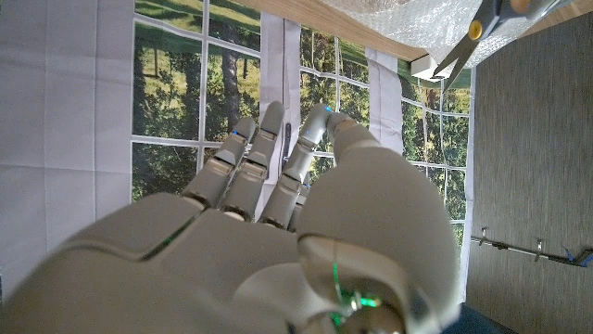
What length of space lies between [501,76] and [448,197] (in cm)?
135.9

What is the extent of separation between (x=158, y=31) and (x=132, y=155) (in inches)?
8.61

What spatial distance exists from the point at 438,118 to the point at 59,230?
1.071 meters

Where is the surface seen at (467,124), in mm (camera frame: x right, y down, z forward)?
(684, -186, 843)

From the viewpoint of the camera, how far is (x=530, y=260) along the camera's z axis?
1427 millimetres

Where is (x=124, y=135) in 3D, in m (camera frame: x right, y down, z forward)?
(-0.312, -0.062, 0.365)

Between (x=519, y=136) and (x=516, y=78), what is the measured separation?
37.7 centimetres

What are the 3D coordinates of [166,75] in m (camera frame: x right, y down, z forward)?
(-0.255, -0.173, 0.392)

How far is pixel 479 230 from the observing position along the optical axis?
5.469 ft

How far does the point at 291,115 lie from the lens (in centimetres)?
49.7

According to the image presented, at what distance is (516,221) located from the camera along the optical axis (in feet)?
4.852

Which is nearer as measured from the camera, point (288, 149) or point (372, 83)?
point (288, 149)

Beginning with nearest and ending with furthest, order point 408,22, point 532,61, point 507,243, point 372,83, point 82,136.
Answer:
point 82,136 < point 408,22 < point 372,83 < point 532,61 < point 507,243

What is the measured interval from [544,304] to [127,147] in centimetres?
235.6

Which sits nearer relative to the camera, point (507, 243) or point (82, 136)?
point (82, 136)

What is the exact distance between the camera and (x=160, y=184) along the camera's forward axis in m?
0.390

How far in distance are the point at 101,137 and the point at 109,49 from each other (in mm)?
140

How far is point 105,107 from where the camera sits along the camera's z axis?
13.81 inches

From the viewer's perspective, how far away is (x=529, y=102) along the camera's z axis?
1392mm

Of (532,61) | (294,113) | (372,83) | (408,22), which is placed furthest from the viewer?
(532,61)

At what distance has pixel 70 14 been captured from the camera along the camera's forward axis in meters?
0.329

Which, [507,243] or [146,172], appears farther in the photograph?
[507,243]

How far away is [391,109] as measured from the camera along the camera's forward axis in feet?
2.173
